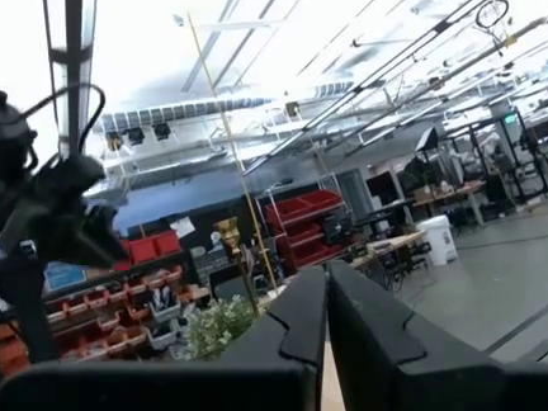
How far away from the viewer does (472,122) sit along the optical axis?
5891mm

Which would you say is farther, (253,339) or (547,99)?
(547,99)

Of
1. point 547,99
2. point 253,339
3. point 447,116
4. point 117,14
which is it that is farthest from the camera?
point 447,116

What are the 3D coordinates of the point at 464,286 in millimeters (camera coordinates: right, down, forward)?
(1913, 808, 4049)

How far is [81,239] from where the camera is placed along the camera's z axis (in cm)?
47.4

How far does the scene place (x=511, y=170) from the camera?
18.764 feet

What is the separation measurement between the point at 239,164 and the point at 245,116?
62.0 centimetres

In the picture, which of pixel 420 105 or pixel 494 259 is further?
pixel 420 105

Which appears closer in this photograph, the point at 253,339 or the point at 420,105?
the point at 253,339

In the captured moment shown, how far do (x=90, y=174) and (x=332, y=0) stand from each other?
385.5cm

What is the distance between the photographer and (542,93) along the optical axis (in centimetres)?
531.8

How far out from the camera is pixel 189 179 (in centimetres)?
523.4

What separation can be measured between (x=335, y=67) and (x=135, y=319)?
4.072m

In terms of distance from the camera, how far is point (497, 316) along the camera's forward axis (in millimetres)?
3029

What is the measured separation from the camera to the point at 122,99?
4094 millimetres

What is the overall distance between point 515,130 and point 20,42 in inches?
231.79

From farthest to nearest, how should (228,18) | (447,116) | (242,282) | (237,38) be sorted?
(447,116) → (237,38) → (228,18) → (242,282)

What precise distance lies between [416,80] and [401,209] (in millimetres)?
1836

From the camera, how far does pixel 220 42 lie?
12.505ft

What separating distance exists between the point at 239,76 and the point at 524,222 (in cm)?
444.9

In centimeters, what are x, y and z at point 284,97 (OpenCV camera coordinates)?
(13.6, -134.9, 513.2)

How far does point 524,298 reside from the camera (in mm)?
3167

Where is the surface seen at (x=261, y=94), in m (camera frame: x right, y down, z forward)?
(-0.139, -1.298, 4.830)
